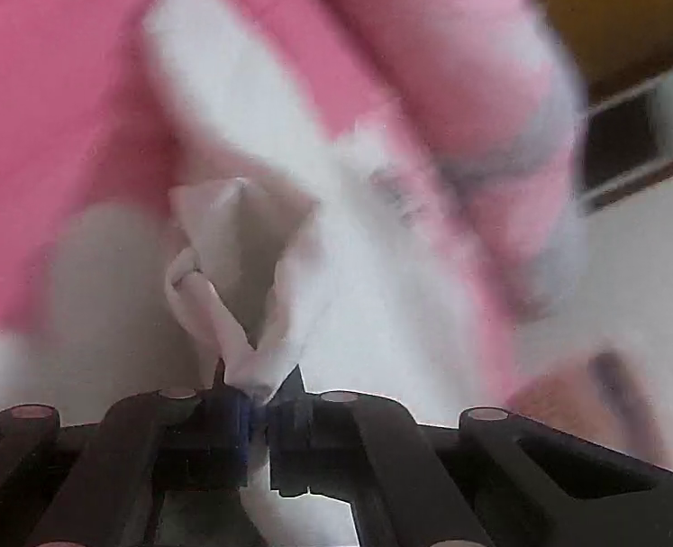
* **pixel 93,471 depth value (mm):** 80
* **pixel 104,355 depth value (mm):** 181
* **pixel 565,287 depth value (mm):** 1249
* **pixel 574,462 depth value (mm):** 88
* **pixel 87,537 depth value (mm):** 65
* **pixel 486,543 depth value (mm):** 69
